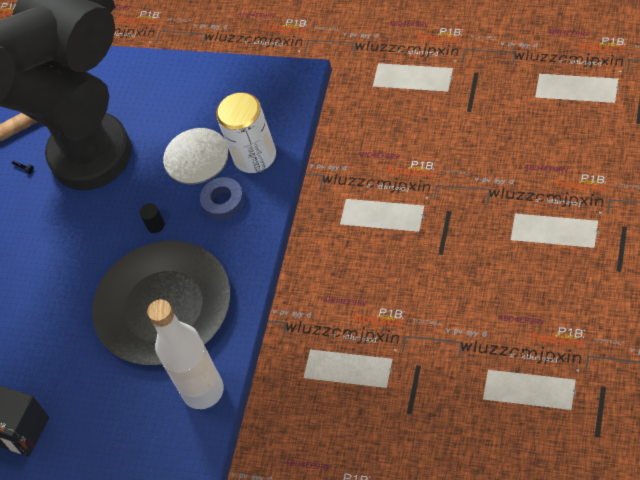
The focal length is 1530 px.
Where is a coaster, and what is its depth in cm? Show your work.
Location: (196, 156)
Edge pixels: (164, 156), (227, 156)
Size in pixels = 227 - 164 = 63 px
True size ≈ 9.9 cm
Depth = focal length * true size / size in pixels = 1530 * 9.9 / 63 = 240.4 cm
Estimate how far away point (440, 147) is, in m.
3.301
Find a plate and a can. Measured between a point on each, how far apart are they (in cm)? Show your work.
Plate: at (150, 281), depth ≈ 222.4 cm
Can: at (246, 132), depth ≈ 220.6 cm
Offset across the image ≈ 25.7 cm
Depth offset = 222.4 - 220.6 = 1.8 cm
Distance = sqrt(offset across the image^2 + depth offset^2) = sqrt(25.7^2 + 1.8^2) = 25.8 cm
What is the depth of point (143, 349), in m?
2.159
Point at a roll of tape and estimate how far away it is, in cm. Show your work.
Location: (219, 189)
Edge pixels: (203, 208), (241, 189)
Size in pixels = sqrt((241 - 203)^2 + (208 - 189)^2) = 42 px
True size ≈ 6.3 cm
Depth = focal length * true size / size in pixels = 1530 * 6.3 / 42 = 229.5 cm
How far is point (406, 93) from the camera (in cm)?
339.2
